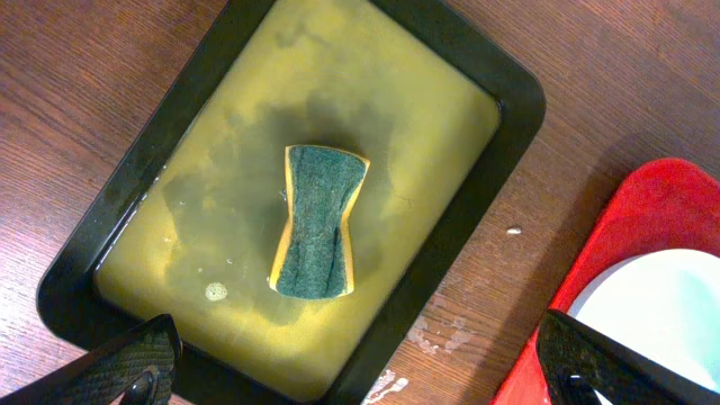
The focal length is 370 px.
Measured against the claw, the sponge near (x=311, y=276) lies left.
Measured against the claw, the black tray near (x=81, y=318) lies left.
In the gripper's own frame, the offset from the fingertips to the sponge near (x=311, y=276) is 1.1 in left, 2.5 in down and 4.2 in forward.
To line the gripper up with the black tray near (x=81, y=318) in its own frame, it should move 6.2 in left and 3.0 in down.
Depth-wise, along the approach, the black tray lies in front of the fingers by 3.3 in.
